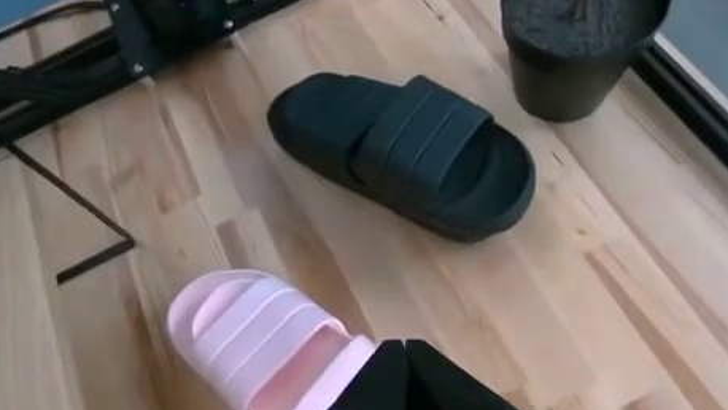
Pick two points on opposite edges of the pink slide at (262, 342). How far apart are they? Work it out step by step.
Physical size ≈ 9.3 cm
Endpoints: (216, 389), (307, 298)
Size in pixels = √((307 − 216)² + (389 − 298)²) = 129 px
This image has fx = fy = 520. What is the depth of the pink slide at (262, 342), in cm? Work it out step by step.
Distance = focal length × physical size / size in pixels = 520 × 9.3 / 129 = 37.5 cm
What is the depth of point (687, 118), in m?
0.448
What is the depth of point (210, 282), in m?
0.421
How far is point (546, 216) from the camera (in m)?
0.442
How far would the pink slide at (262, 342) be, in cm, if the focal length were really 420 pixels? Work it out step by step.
Distance = focal length × physical size / size in pixels = 420 × 9.3 / 129 = 30.3 cm
